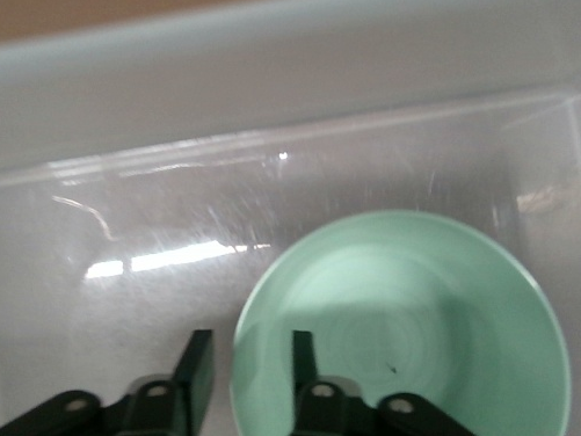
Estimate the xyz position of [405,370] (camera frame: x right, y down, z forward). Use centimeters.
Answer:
(5.2, 7.0, 20.9)

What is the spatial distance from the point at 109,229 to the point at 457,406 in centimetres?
17.8

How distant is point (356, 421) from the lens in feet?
0.375

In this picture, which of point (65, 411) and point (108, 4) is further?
point (108, 4)

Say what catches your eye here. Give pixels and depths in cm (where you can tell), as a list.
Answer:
- clear box [251,71]
- mint-green bowl [426,339]: 20.8 cm

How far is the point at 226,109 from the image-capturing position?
0.178 m

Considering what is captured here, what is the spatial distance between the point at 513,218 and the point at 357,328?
0.289 ft

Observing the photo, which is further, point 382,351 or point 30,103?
point 382,351

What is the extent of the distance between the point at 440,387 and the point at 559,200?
0.337ft

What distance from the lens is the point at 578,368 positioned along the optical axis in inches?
8.19

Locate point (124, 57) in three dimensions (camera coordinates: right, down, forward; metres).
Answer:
(-0.046, -0.045, 0.122)

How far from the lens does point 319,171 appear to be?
0.692ft

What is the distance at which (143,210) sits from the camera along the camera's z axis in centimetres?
21.2

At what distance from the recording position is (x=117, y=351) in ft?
0.690

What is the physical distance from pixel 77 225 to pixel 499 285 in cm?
18.9

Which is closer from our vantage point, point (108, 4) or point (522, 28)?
point (522, 28)

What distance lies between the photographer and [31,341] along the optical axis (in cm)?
21.0

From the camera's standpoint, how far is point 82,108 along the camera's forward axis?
0.503 feet
